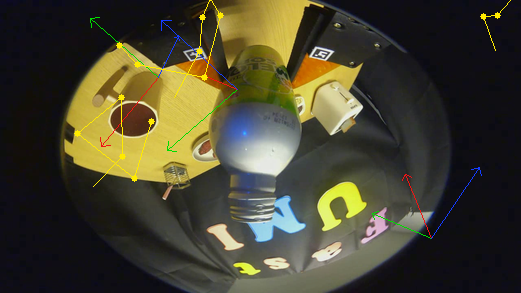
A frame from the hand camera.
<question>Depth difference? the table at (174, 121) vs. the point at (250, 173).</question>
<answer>8.8 in.</answer>
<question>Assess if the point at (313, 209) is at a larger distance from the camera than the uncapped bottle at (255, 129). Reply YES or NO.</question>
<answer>YES</answer>
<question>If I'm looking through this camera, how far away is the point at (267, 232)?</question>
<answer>Its depth is about 25.4 in.</answer>
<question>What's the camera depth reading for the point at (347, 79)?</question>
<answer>That's 15.9 in.</answer>
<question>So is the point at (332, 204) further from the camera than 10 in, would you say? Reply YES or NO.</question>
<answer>YES</answer>
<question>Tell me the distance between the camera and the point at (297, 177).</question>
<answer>That's 26.6 in.</answer>
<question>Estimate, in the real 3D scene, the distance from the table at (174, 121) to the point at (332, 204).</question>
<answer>Approximately 33.3 in.</answer>
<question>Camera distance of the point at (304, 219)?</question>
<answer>That's 24.0 in.</answer>
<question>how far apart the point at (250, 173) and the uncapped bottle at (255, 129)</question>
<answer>Somewhere around 1.2 in.</answer>
